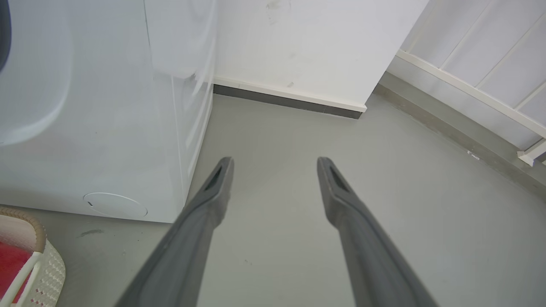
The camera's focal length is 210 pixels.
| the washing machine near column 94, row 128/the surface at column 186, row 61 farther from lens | the surface at column 186, row 61 |
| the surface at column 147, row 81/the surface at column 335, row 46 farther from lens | the surface at column 335, row 46 |
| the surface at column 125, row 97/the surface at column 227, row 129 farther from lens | the surface at column 227, row 129 |
